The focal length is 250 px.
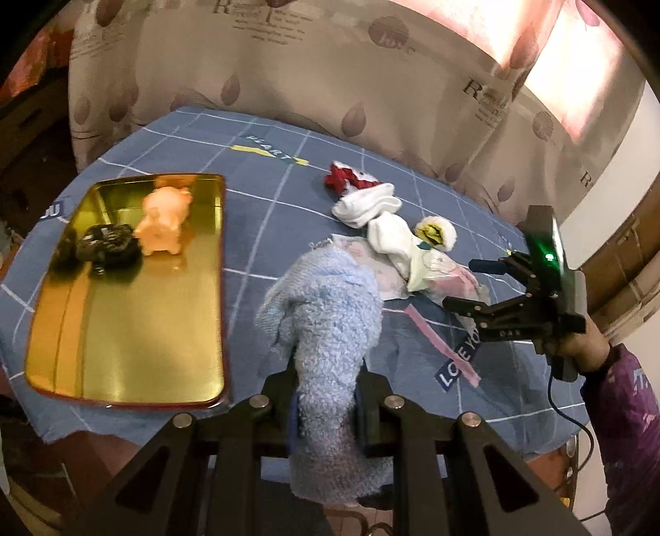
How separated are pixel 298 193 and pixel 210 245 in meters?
0.156

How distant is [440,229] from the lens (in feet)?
1.095

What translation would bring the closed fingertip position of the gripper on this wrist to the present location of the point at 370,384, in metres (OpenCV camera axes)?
(0.017, 0.001, -0.045)

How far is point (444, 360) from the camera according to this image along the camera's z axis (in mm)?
256

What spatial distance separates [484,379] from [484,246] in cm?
30.6

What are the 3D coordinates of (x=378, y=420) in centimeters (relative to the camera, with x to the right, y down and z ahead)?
(1.6, 4.1, 6.8)

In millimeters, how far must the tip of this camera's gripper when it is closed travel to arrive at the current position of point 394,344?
140

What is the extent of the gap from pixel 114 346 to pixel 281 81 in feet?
1.758

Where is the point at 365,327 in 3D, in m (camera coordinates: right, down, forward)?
(0.016, 0.017, 0.099)

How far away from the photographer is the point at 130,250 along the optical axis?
0.196 metres

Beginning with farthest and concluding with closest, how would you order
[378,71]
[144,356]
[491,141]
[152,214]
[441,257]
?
[491,141] > [378,71] > [441,257] > [152,214] > [144,356]

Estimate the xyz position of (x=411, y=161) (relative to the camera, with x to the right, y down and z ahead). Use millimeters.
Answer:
(207, -295, 527)

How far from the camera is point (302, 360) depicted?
0.095m

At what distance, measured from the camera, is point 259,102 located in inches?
17.12

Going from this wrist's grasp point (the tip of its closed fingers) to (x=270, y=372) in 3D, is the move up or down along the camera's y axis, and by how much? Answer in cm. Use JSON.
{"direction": "down", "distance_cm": 3.7}

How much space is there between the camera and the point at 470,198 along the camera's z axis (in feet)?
1.882

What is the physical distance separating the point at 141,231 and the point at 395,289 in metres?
0.279

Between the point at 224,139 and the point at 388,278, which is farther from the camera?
the point at 224,139

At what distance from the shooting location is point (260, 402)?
0.239ft

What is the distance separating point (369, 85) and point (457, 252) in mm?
375

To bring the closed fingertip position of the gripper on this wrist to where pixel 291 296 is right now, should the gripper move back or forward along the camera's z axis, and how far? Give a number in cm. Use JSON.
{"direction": "back", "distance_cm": 2.0}

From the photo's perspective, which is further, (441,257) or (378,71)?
(378,71)

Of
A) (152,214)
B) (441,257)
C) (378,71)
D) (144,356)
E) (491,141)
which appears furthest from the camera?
(491,141)

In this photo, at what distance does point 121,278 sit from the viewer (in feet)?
0.632

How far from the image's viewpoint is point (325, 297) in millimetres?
105

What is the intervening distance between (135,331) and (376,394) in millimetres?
207
